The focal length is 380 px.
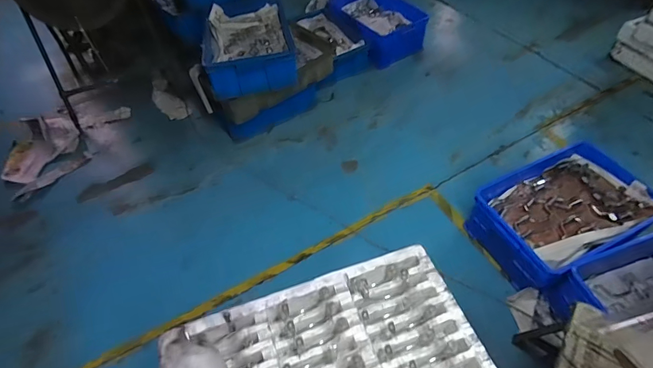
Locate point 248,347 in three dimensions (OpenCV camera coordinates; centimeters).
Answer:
(-14.0, 29.2, 68.5)

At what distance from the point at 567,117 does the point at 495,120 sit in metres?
0.345

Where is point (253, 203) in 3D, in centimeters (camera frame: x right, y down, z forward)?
(-34.7, 9.3, 178.7)

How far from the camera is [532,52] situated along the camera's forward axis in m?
2.303

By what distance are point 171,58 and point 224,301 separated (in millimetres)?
1481

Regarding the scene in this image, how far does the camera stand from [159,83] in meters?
2.175

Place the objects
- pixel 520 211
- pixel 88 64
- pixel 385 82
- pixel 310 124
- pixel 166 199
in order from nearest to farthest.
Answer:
pixel 520 211, pixel 166 199, pixel 310 124, pixel 385 82, pixel 88 64

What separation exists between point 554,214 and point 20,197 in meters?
2.222

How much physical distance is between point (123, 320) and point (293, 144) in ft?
3.498

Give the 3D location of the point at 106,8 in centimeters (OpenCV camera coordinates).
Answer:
(-110.0, -87.4, 184.2)

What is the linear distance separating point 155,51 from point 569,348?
2.229 meters

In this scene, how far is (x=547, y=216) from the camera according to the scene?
1340 millimetres

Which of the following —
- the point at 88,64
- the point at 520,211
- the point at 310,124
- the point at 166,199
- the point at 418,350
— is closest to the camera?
the point at 418,350

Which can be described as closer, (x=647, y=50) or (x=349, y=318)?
(x=349, y=318)

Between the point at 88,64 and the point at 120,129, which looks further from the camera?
the point at 88,64

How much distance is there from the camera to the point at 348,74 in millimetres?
2027

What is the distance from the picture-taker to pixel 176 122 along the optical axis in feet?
6.861

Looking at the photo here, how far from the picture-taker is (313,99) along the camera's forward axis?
183.3cm

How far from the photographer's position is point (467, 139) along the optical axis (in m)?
1.888

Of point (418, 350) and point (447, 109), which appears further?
point (447, 109)

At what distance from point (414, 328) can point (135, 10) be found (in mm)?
2045

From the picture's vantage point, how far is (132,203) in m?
1.638

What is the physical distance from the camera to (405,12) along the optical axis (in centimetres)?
225.6
